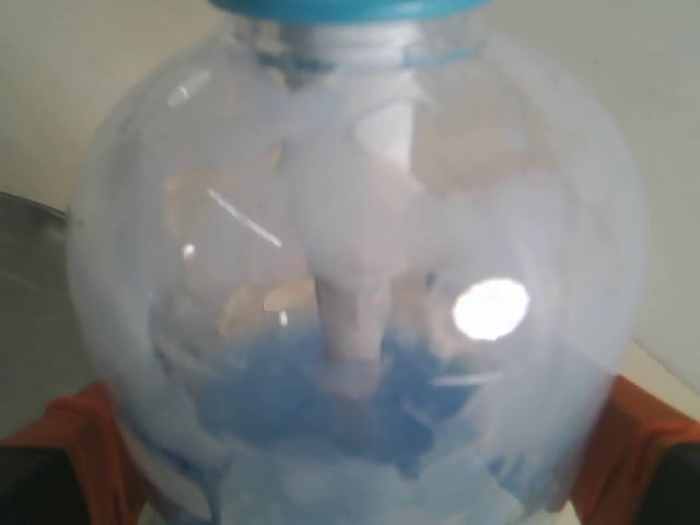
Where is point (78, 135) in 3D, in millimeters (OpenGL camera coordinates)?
(-180, 70, -362)

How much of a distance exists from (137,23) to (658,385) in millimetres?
520

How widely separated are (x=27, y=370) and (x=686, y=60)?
0.40 m

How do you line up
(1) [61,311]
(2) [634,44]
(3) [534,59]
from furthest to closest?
(3) [534,59], (2) [634,44], (1) [61,311]

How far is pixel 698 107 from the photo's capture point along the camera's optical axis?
13.54 inches

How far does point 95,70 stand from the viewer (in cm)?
41.2

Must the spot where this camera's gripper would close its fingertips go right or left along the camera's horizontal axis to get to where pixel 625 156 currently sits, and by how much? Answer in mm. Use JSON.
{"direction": "right", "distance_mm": 192}

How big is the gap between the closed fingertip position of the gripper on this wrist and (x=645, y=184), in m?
0.33

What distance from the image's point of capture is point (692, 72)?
13.42 inches

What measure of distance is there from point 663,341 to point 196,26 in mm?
484

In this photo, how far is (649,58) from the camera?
0.36m

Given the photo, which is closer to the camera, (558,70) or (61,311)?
(61,311)

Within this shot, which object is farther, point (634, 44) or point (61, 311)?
point (634, 44)

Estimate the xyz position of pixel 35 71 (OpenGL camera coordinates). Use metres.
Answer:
(-0.218, 0.118, -0.378)

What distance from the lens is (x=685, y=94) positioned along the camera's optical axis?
34.7cm

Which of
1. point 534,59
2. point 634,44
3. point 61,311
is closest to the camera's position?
point 61,311

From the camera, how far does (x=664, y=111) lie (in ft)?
1.17

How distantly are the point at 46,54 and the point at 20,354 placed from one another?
0.26 m

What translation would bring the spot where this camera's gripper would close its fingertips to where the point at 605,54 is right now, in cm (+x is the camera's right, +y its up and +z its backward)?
(17.4, 16.2, -25.3)

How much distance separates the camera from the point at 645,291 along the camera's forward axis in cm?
39.4

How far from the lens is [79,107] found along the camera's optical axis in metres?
0.38

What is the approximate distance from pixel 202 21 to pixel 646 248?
445mm

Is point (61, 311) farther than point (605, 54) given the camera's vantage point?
No

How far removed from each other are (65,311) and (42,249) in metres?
0.04

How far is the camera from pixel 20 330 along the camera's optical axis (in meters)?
0.24

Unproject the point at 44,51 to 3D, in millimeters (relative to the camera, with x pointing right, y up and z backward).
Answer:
(-222, 138, -397)
